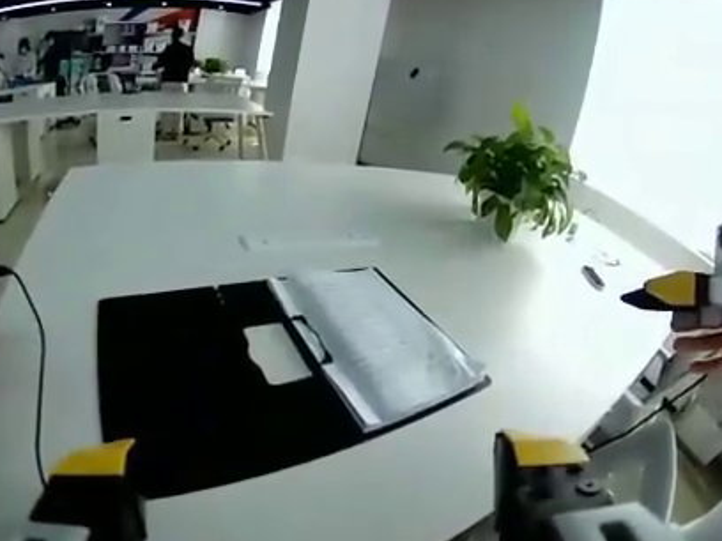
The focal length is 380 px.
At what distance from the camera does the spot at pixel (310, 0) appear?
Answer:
2.32m
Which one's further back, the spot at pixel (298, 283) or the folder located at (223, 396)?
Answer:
The spot at pixel (298, 283)
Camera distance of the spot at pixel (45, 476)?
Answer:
0.22m
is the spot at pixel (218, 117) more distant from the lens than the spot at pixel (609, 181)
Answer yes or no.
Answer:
Yes
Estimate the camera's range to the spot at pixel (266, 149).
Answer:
3.16m
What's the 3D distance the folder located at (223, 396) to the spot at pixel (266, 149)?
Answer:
3.12m
